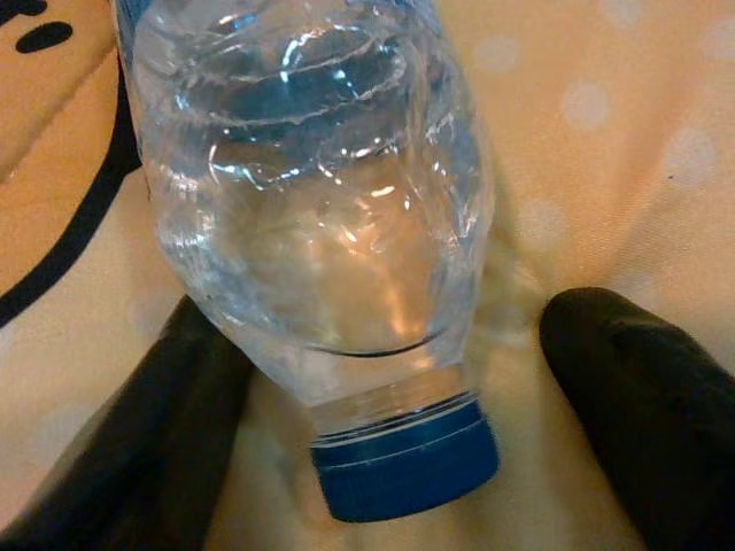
(1) What's the front-to-back distance from pixel (195, 301) to pixel (714, 162), relative to the camera? Use inches. Answer in JSON.
Solution: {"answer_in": 0.9}
(2) What depth does the camera see the blue cap located at (404, 465) at? Use inches. Answer in JSON.
Solution: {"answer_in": 2.7}
(3) From the camera, how far is pixel (114, 402)? Use inches. Answer in JSON.
Solution: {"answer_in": 2.7}
(4) Now find how far pixel (377, 90) is from the blue cap located at (404, 465). Use inches. Answer in JSON.
Solution: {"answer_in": 2.5}
(5) the camera and pixel (281, 483) more than 8 inches apart? Answer in JSON.
Solution: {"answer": false}
(6) Is it the case that pixel (377, 90) lies farther from the camera than pixel (719, 156)? Answer in JSON.
Solution: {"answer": false}
(7) Calculate the distance from pixel (281, 483) to pixel (195, 301). Use inches. Answer in JSON.
Solution: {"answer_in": 1.5}
